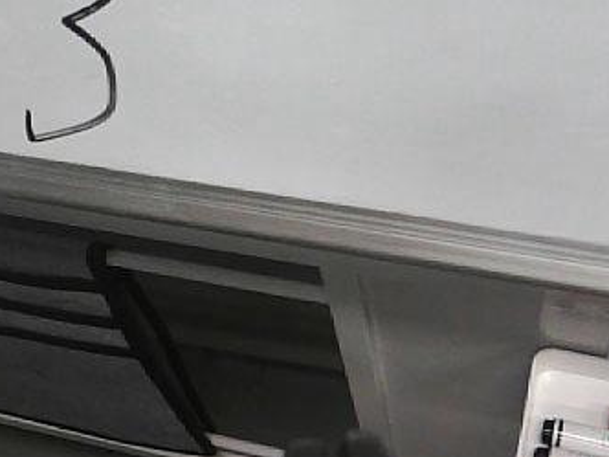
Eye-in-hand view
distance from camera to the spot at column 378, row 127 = 34.5cm
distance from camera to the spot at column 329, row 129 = 35.2cm
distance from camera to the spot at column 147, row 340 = 58.8cm
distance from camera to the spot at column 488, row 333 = 46.3cm
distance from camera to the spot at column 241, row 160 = 37.0cm
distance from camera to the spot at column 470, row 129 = 33.2cm
